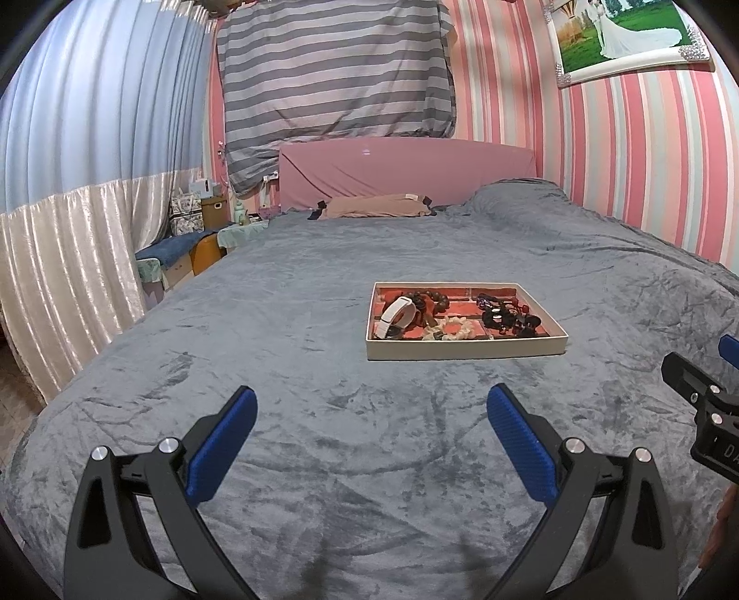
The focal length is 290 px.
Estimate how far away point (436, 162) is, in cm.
185.7
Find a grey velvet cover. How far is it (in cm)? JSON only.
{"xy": [300, 369], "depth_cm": 40.0}
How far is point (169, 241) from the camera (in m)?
1.583
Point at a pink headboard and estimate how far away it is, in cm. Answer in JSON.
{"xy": [407, 173], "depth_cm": 188.8}
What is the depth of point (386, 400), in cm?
33.9
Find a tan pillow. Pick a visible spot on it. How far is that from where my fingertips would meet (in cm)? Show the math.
Where the fingertips would meet: at (370, 376), depth ≈ 13.1 cm
Tan pillow: at (374, 207), depth ≈ 179.2 cm
Forward = object depth - fingertip depth = 179.2 - 13.1 = 166.1 cm
Right of the fingertips ≈ 2.6 cm
Down from the fingertips ≈ -66.2 cm
Straight-line distance = sqrt(forward^2 + right^2 + down^2) = sqrt(166.1^2 + 2.6^2 + (-66.2)^2) = 178.8 cm
